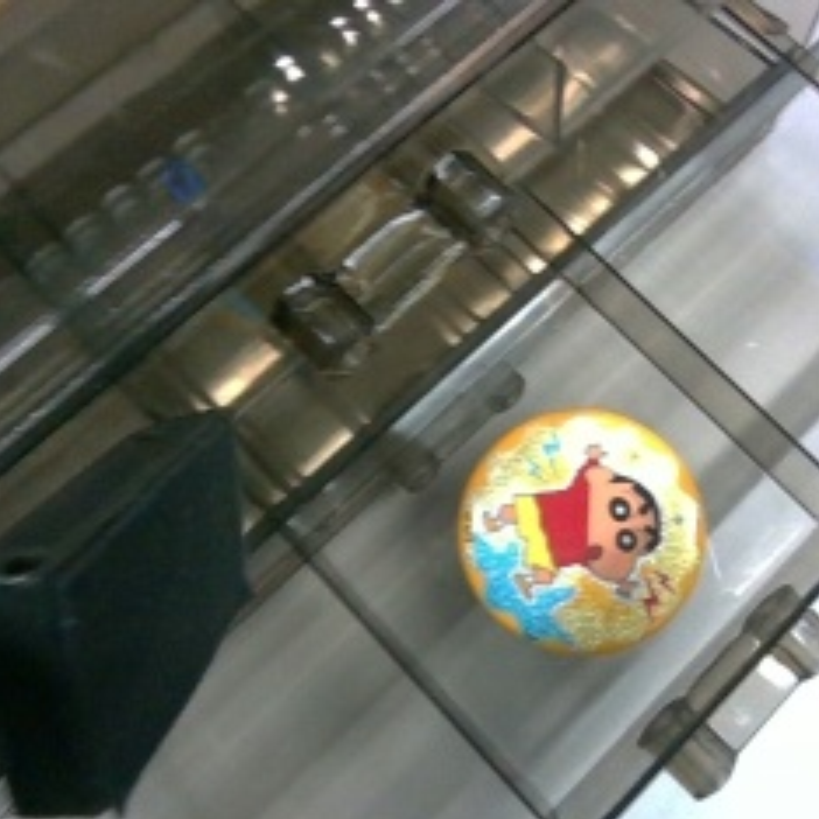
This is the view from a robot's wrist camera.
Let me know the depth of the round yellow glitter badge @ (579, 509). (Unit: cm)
Approximately 13.6 centimeters.

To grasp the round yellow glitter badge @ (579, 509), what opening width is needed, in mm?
Approximately 44 millimeters.

